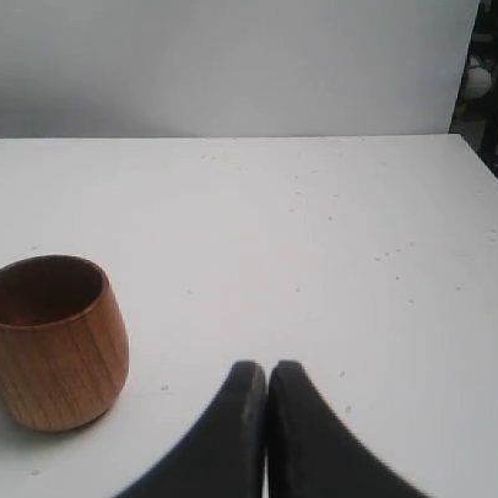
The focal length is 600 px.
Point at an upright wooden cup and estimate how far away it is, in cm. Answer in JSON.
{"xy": [52, 347], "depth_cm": 29.5}
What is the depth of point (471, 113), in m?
2.594
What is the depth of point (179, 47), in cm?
66.7
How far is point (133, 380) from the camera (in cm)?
36.8
